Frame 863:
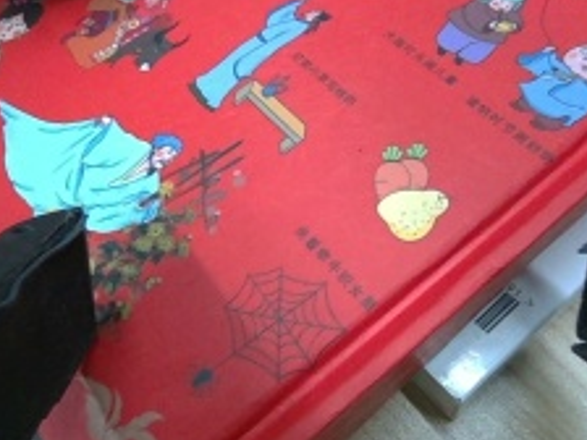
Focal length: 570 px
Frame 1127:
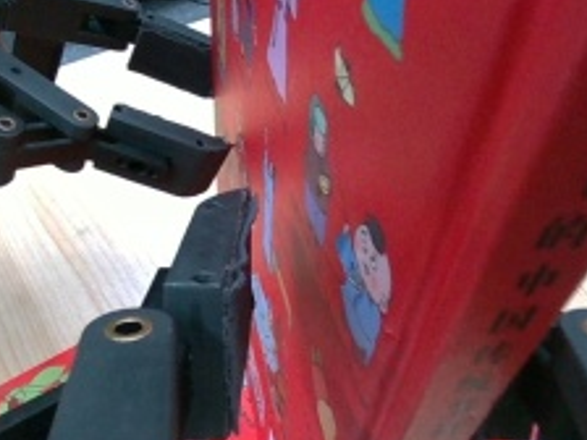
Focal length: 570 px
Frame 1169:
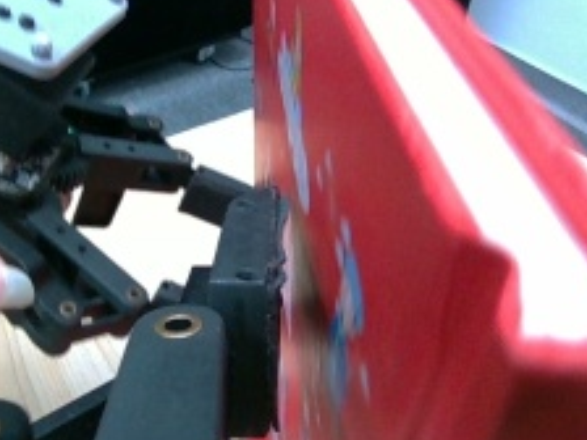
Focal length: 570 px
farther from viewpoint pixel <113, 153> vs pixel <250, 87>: pixel <250, 87>
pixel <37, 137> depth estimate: 0.187 m
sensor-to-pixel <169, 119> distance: 1.570 m
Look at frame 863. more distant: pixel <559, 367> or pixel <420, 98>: pixel <559, 367>
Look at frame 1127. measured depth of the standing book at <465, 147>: 0.036 m
